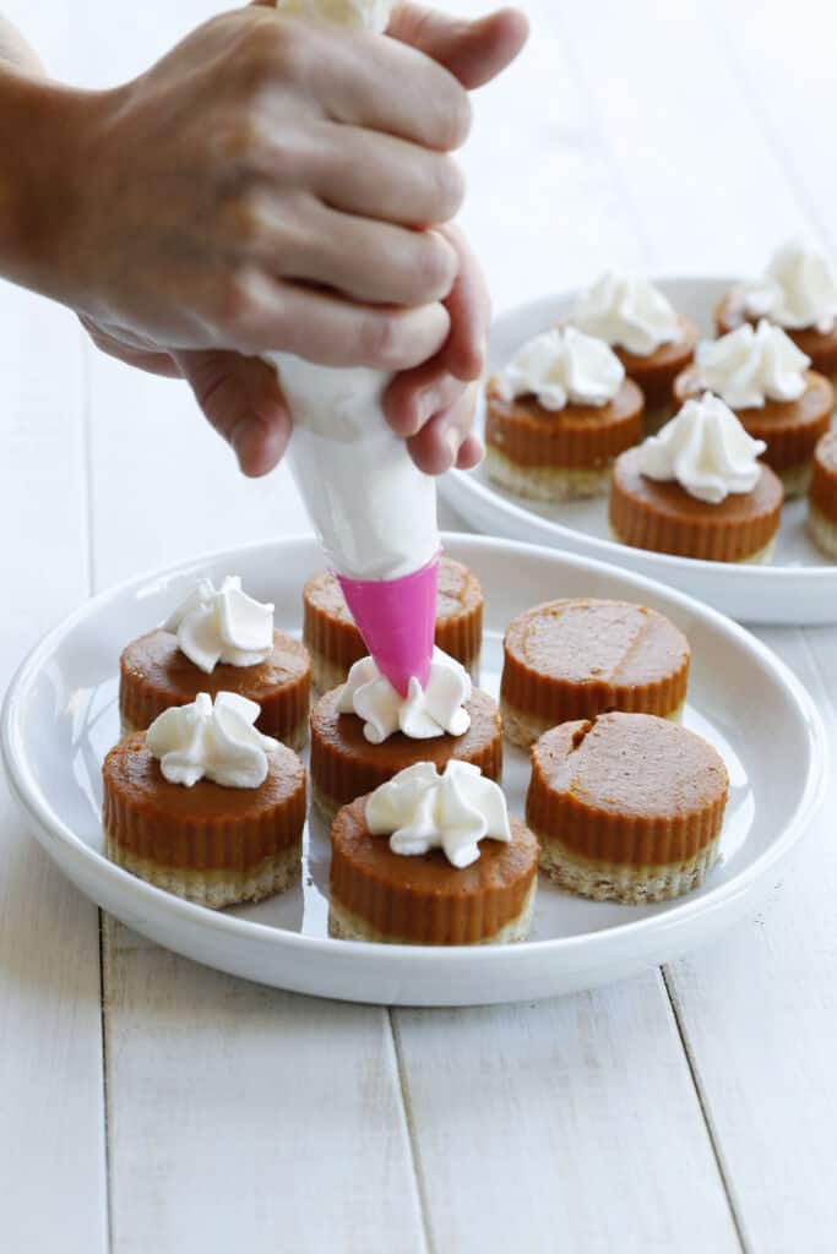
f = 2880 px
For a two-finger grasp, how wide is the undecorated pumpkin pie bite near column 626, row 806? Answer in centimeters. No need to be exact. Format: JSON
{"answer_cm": 5}

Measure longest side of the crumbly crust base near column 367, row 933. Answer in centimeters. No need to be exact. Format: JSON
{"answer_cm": 5}

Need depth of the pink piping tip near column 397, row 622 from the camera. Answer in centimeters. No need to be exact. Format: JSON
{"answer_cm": 79}

